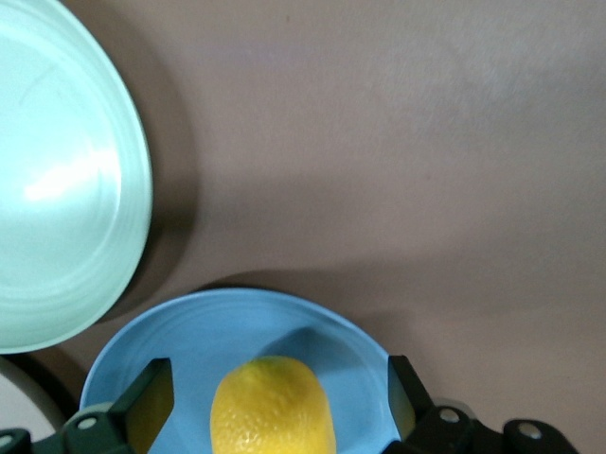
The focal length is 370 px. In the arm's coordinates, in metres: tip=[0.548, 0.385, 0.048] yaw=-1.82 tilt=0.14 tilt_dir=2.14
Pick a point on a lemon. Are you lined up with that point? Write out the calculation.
Lemon: at (273, 410)
Where the gripper would land: (290, 324)
Gap right in the image ≈ -0.004 m
Gap up in the image ≈ -0.022 m
Image right, in the arm's axes = (cos(yaw), sin(yaw)) = (cos(-1.82), sin(-1.82)) = (-0.247, -0.969)
Image up, in the arm's axes = (-sin(yaw), cos(yaw)) = (0.969, -0.247)
Move = gap right × image right + gap up × image up = -0.004 × (-0.247, -0.969) + (-0.022) × (0.969, -0.247) = (-0.020, 0.009) m
New position = tip + move = (0.548, 0.385) + (-0.020, 0.009) = (0.528, 0.394) m
Distance to move = √((-0.020)² + 0.009²) = 0.022 m
Lined up (within 0.02 m)? 0.022 ≥ 0.02, so no
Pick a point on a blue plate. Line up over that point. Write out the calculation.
Blue plate: at (190, 331)
Where the gripper would land: (290, 324)
Gap right in the image ≈ -0.057 m
Gap up in the image ≈ -0.007 m
Image right, in the arm's axes = (cos(yaw), sin(yaw)) = (cos(-1.82), sin(-1.82)) = (-0.247, -0.969)
Image up, in the arm's axes = (-sin(yaw), cos(yaw)) = (0.969, -0.247)
Move = gap right × image right + gap up × image up = -0.057 × (-0.247, -0.969) + (-0.007) × (0.969, -0.247) = (0.007, 0.057) m
New position = tip + move = (0.548, 0.385) + (0.007, 0.057) = (0.555, 0.442) m
Distance to move = √(0.007² + 0.057²) = 0.057 m
Lined up already (within 0.02 m)? 0.057 ≥ 0.02, so no
